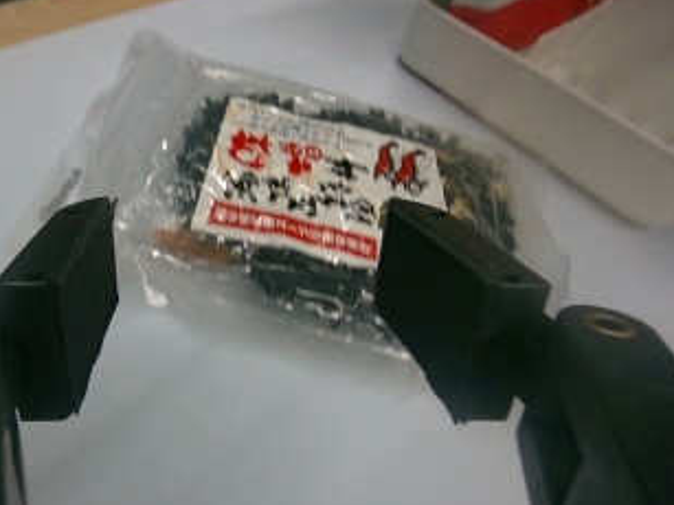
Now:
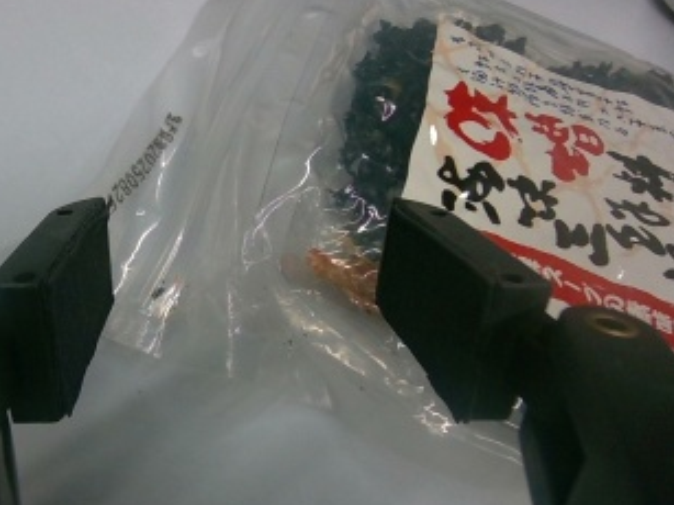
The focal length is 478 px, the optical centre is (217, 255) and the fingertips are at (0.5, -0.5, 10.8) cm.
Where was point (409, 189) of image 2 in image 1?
[205, 190]
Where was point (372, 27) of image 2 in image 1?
[197, 104]
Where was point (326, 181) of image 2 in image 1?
[160, 191]
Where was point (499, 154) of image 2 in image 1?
[258, 166]
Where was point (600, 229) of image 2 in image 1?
[313, 198]
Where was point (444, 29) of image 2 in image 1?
[233, 100]
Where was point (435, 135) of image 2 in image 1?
[221, 160]
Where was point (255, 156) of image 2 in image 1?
[120, 184]
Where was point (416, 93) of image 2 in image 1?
[214, 138]
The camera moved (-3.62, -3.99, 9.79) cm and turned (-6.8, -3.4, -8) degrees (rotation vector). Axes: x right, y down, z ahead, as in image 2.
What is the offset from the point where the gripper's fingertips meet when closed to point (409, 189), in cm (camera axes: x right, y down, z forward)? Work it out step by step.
Match in image 1: (205, 190)
Lens distortion: small
Without the rotation = (205, 190) rotated by (6.8, 3.4, 8) degrees = (247, 132)
Disparity in x = 247 − 409 = -162 px
Pixels from centre = 247 − 217 = 30 px
Depth = (focal length × move right − pixels from centre × move ahead) ÷ disparity = (478 × (-3.62) − 30 × 9.79) ÷ (-162) = (-1730.36 − 293.7) ÷ (-162) = -2024.06 ÷ (-162) = 12.5 cm
Right of the camera = (x − centre x) × depth ÷ focal length = (409 − 217) × 12.5 ÷ 478 = 5.0 cm
Down from the camera = (y − centre y) × depth ÷ focal length = (189 − 255) × 12.5 ÷ 478 = -1.7 cm
Offset = (right, down, depth) − fingertips = (5.0, -1.7, 12.5) − (0.5, -0.5, 10.8) = (4.5, -1.2, 1.7) cm
Between the fingers? no
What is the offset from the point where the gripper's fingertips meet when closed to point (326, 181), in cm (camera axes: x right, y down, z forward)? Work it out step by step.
Match in image 1: (160, 191)
Lens distortion: small
Without the rotation = (160, 191) rotated by (6.8, 3.4, 8) degrees = (201, 127)
Disparity in x = 201 − 326 = -125 px
Pixels from centre = 201 − 217 = -16 px
Depth = (focal length × move right − pixels from centre × move ahead) ÷ disparity = (478 × (-3.62) − (-16) × 9.79) ÷ (-125) = (-1730.36 − (-156.64)) ÷ (-125) = -1573.72 ÷ (-125) = 12.6 cm
Right of the camera = (x − centre x) × depth ÷ focal length = (326 − 217) × 12.6 ÷ 478 = 2.9 cm
Down from the camera = (y − centre y) × depth ÷ focal length = (181 − 255) × 12.6 ÷ 478 = -2.0 cm
Offset = (right, down, depth) − fingertips = (2.9, -2.0, 12.6) − (0.5, -0.5, 10.8) = (2.4, -1.5, 1.8) cm
Between the fingers? no
